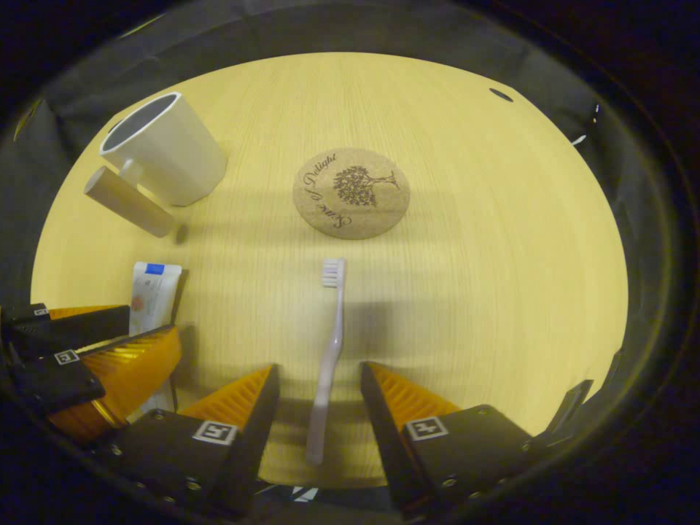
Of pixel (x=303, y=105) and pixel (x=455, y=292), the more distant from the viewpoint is pixel (x=303, y=105).
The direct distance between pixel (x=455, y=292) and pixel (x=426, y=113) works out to 0.24 m.
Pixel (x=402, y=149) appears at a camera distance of 0.21 m.
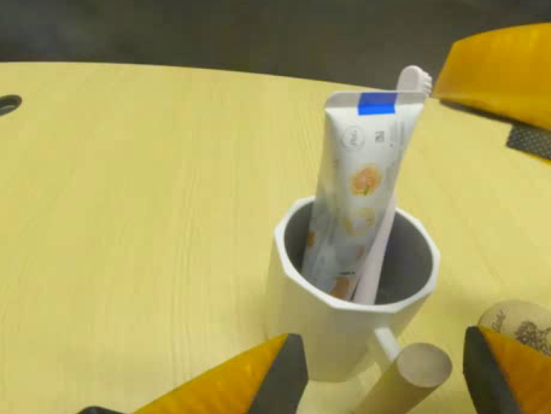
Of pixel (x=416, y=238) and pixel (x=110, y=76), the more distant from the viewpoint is pixel (x=110, y=76).
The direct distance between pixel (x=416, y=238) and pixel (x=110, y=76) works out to 0.52 m.
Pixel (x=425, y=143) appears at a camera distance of 0.50 m.
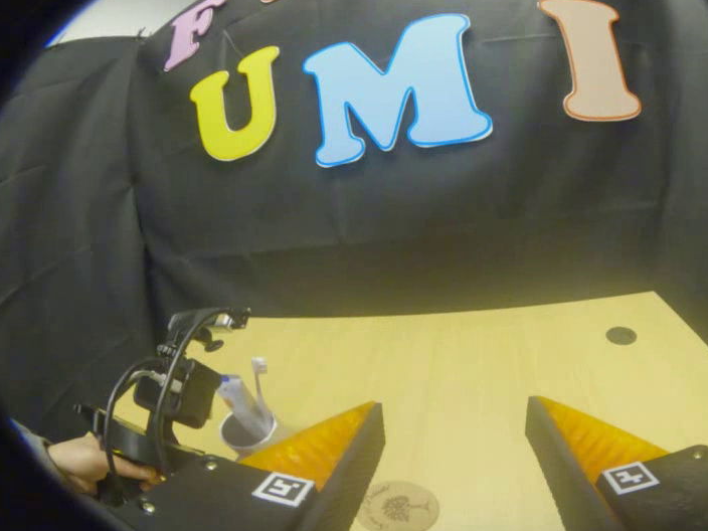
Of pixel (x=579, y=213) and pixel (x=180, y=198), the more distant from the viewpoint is pixel (x=180, y=198).
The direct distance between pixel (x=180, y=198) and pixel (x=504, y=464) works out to 1.10 m.
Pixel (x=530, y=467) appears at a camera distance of 0.28 m.
